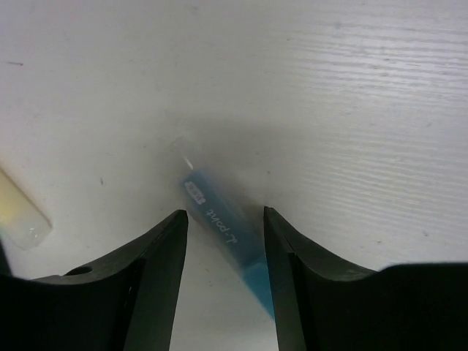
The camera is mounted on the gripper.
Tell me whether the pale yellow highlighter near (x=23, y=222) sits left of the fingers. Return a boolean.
true
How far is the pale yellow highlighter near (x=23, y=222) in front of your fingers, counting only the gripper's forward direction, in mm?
15 mm
